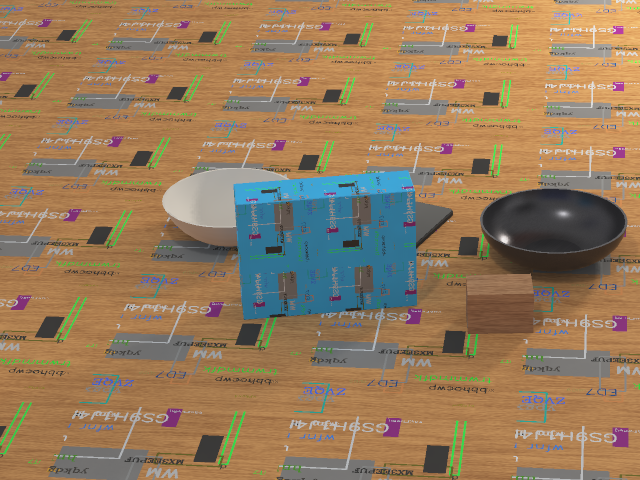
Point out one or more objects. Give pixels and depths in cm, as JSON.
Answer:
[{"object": "box", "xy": [326, 244], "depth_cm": 226.1}, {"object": "block", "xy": [499, 303], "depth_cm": 222.4}]

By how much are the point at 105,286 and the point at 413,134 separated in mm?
619

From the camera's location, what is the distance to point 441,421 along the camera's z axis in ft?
6.801

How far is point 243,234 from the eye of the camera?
2.244 metres

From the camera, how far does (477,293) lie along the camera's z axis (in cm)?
222.2

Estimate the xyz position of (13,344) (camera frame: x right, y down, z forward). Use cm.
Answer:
(-37.9, 12.9, 226.7)

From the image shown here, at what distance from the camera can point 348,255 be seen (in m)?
2.271

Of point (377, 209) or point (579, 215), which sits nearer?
point (377, 209)

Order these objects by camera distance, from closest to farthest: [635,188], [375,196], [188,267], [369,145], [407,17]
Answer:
1. [375,196]
2. [188,267]
3. [635,188]
4. [369,145]
5. [407,17]

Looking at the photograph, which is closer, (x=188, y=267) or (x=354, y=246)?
(x=354, y=246)

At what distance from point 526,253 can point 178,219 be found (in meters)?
0.466

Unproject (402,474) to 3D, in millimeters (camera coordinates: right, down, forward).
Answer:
(89, 254, 1983)

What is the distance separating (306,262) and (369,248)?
0.262 ft

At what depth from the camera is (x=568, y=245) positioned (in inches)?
95.83

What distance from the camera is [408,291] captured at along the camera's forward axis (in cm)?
230.2

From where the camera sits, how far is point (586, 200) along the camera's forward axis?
97.07 inches

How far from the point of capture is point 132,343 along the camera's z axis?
2258 millimetres

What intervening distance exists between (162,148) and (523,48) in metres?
0.684
